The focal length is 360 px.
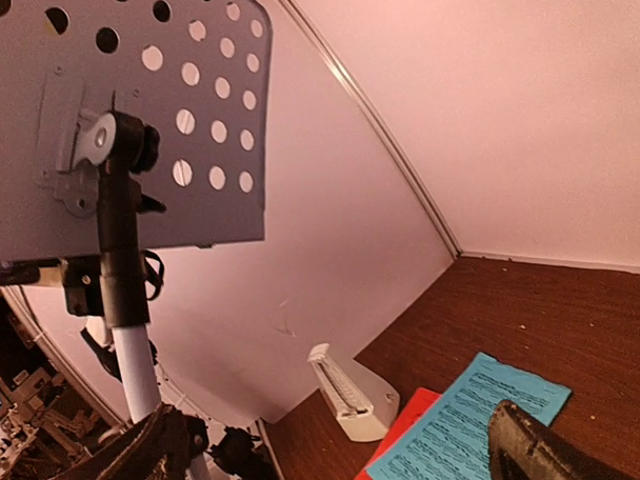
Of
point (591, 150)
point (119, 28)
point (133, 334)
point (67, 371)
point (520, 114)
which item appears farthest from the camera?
point (67, 371)

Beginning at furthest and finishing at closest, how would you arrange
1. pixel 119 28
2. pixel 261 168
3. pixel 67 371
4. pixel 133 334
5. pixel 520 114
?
pixel 67 371
pixel 520 114
pixel 261 168
pixel 119 28
pixel 133 334

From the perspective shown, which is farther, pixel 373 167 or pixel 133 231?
pixel 373 167

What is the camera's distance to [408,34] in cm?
64.5

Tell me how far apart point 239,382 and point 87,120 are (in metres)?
0.783

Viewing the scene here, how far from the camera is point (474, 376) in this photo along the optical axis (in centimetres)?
55.9

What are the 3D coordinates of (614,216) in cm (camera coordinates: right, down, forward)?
(51.7, -4.1, 47.9)

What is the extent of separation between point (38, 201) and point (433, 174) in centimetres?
87.5

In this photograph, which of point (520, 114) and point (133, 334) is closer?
point (133, 334)

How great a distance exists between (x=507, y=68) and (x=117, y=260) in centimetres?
63.4

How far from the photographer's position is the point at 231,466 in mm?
564

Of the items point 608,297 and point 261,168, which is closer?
point 261,168

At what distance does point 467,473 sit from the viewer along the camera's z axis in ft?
1.317

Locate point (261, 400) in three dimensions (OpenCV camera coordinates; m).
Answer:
(-0.153, 0.415, 0.854)

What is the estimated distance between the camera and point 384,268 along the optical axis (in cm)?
95.0

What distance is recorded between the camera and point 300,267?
88.0 cm

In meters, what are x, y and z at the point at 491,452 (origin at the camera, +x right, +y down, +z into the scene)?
(0.051, 0.064, 0.086)

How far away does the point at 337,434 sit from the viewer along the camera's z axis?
0.649 m

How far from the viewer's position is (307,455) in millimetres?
640

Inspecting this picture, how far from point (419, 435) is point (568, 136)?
22.28 inches

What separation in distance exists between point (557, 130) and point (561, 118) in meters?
0.025

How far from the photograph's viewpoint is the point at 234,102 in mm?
317

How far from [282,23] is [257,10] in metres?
0.615
